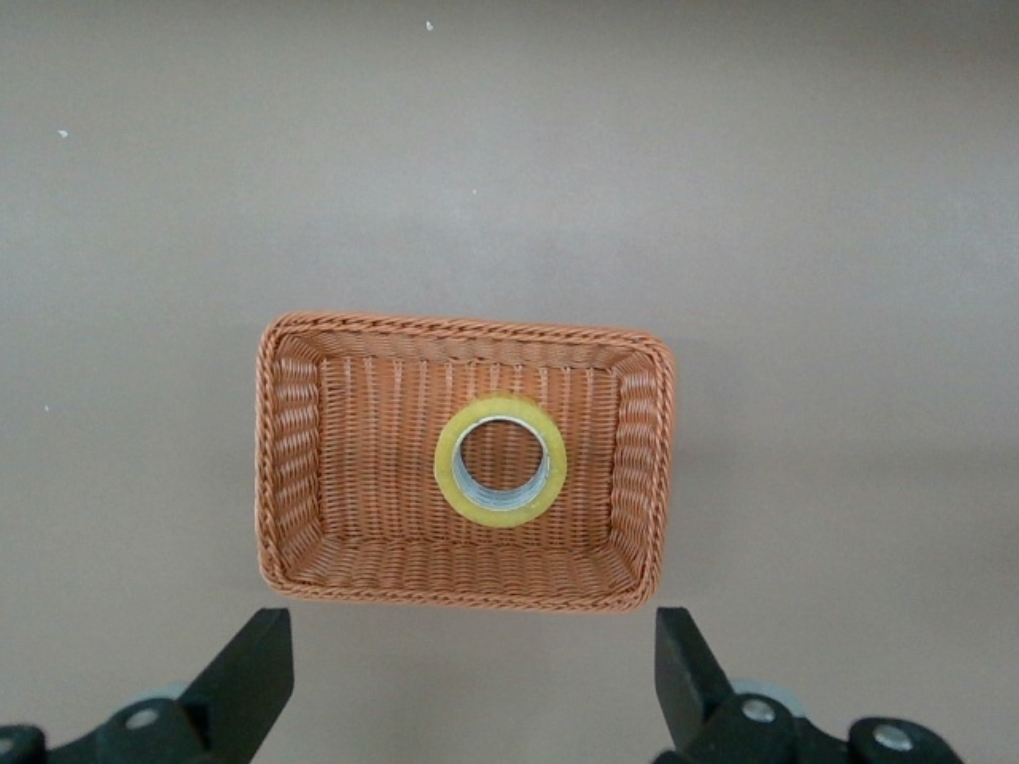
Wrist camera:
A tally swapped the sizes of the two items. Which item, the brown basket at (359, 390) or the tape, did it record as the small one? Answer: The brown basket
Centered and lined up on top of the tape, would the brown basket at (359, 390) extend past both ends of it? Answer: Yes
